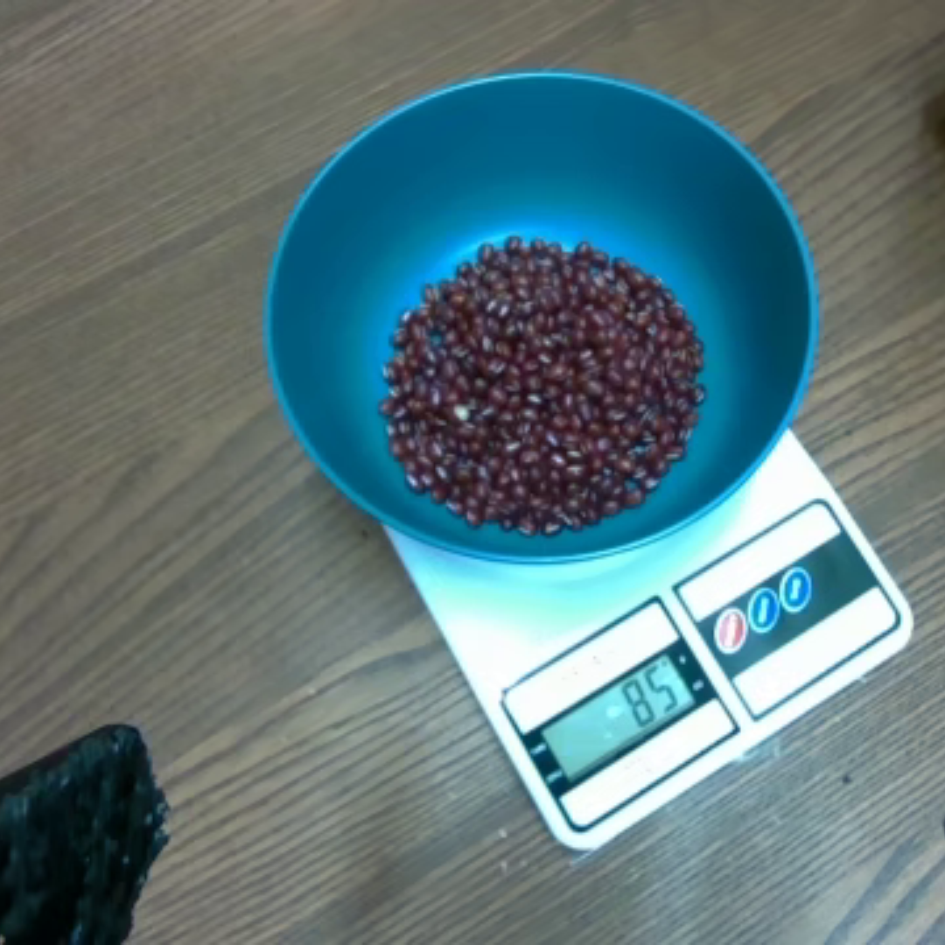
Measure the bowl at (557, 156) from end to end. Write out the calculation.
Real span ~ 16.9 cm
Endpoints: (266, 318), (817, 318)
Span in the image = 817 - 266 = 551 px
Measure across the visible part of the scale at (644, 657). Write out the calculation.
Real span ~ 15.3 cm
Endpoints: (479, 697), (834, 492)
Span in the image = sqrt((834 - 479)**2 + (697 - 492)**2) = 410 px
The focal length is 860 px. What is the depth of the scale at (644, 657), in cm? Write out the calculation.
Depth = focal length * real span / span in the image = 860 * 15.3 / 410 = 32.1 cm
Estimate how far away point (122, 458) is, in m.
0.355
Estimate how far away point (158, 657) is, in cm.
32.7
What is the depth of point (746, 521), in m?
0.322
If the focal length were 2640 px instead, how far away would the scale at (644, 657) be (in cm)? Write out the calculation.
Depth = focal length * real span / span in the image = 2640 * 15.3 / 410 = 98.5 cm
